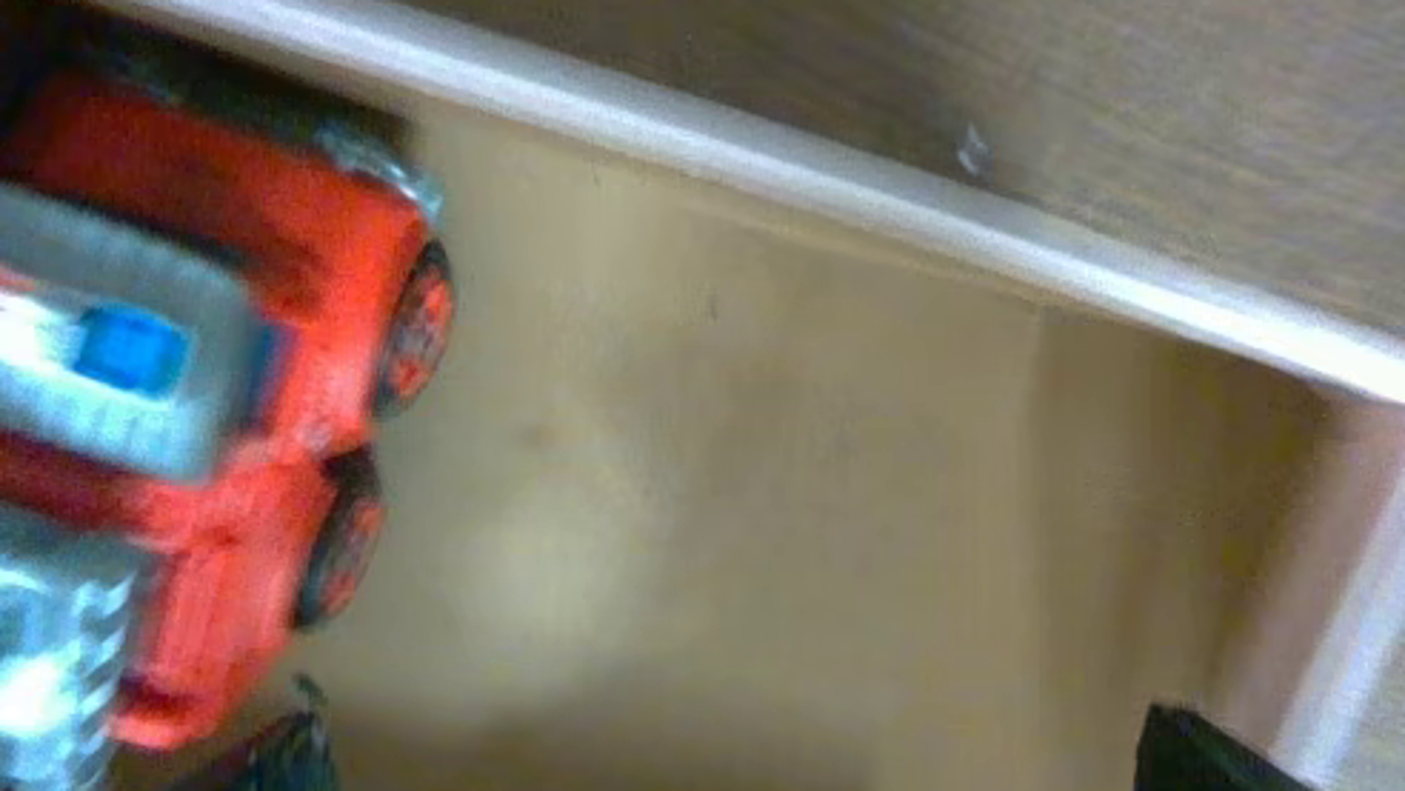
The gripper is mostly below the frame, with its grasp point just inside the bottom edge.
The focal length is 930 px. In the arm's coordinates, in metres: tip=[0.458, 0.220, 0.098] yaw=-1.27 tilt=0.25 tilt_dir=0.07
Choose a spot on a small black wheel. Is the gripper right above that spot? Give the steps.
Small black wheel: at (355, 518)
Where the gripper would land: (684, 501)
Error right in the picture ≈ -0.064 m
Error up in the picture ≈ 0.000 m
Picture right, in the arm's axes = (cos(yaw), sin(yaw)) = (cos(-1.27), sin(-1.27)) = (0.296, -0.955)
Picture up, in the arm's axes = (-sin(yaw), cos(yaw)) = (0.955, 0.296)
Move = error right × picture right + error up × picture up = -0.064 × (0.296, -0.955) + 0.000 × (0.955, 0.296) = (-0.019, 0.061) m
Target = tip + move = (0.458, 0.220) + (-0.019, 0.061) = (0.439, 0.281) m
Distance to move = √((-0.019)² + 0.061²) = 0.064 m
Lined up (within 0.02 m)? 0.064 ≥ 0.02, so no
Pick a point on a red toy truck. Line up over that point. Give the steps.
Red toy truck: at (158, 315)
Where the gripper would land: (684, 501)
Error right in the picture ≈ -0.068 m
Error up in the picture ≈ 0.043 m
Picture right, in the arm's axes = (cos(yaw), sin(yaw)) = (cos(-1.27), sin(-1.27)) = (0.296, -0.955)
Picture up, in the arm's axes = (-sin(yaw), cos(yaw)) = (0.955, 0.296)
Move = error right × picture right + error up × picture up = -0.068 × (0.296, -0.955) + 0.043 × (0.955, 0.296) = (0.021, 0.078) m
Target = tip + move = (0.458, 0.220) + (0.021, 0.078) = (0.479, 0.298) m
Distance to move = √(0.021² + 0.078²) = 0.081 m
Lined up before moving (within 0.02 m)? 0.081 ≥ 0.02, so no
